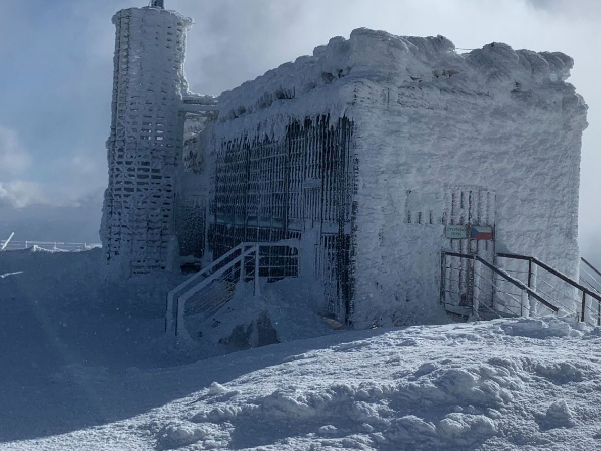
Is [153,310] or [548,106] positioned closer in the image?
[548,106]

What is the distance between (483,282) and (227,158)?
7808 mm

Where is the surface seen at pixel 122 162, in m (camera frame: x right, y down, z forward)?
(-4.71, -1.71, 18.25)

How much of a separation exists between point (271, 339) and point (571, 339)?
218 inches

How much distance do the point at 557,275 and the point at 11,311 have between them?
10611mm

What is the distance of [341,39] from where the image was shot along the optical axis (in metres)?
12.2

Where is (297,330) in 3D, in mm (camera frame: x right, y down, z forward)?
(-27, 1813, 11689)

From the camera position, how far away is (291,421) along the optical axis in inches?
245

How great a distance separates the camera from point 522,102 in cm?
1293

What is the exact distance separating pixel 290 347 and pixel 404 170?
399 centimetres

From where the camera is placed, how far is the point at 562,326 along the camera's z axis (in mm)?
8160

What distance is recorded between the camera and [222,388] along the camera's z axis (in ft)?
24.7

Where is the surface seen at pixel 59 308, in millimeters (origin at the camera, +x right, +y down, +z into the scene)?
(-5059, 1730, 14777)

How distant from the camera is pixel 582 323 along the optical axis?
332 inches

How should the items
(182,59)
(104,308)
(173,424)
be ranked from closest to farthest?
(173,424), (104,308), (182,59)

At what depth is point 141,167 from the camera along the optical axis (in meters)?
18.3

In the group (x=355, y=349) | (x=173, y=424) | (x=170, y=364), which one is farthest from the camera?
(x=170, y=364)

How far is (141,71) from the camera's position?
18.1 metres

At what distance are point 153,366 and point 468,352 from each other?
19.3 ft

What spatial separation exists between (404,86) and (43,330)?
8.01 meters

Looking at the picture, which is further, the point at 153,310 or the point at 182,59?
the point at 182,59

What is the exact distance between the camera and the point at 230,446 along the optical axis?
19.8 ft

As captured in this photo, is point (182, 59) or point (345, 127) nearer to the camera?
point (345, 127)
